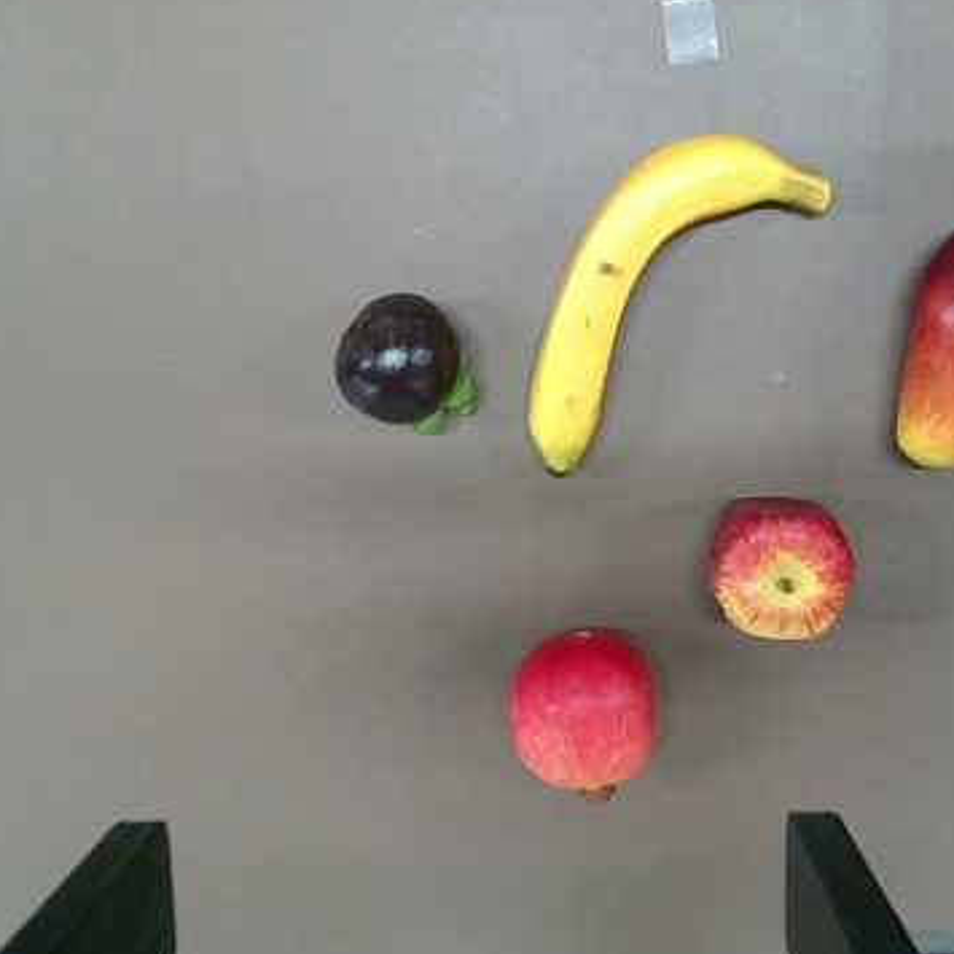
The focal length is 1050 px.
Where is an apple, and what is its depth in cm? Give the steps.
Position in the image: (777, 549)
Edges: (710, 568), (853, 568)
Span in pixels = 853 - 710 = 143 px
Physical span: about 6.4 cm
Distance from the camera = focal length * physical span / span in pixels = 1050 * 6.4 / 143 = 47.0 cm
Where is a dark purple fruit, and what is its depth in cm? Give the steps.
Position in the image: (401, 369)
Edges: (337, 361), (466, 361)
Span in pixels = 466 - 337 = 129 px
Physical span: about 6.1 cm
Distance from the camera = focal length * physical span / span in pixels = 1050 * 6.1 / 129 = 49.7 cm
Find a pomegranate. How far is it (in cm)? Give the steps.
Position in the image: (581, 705)
Edges: (581, 630), (581, 794)
Span in pixels = 794 - 630 = 164 px
Physical span: about 7.9 cm
Distance from the camera = focal length * physical span / span in pixels = 1050 * 7.9 / 164 = 50.6 cm
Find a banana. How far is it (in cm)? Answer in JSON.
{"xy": [700, 178], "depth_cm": 47.2}
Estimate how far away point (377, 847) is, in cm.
59.6
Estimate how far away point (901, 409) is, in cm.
49.2
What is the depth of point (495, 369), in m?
0.533
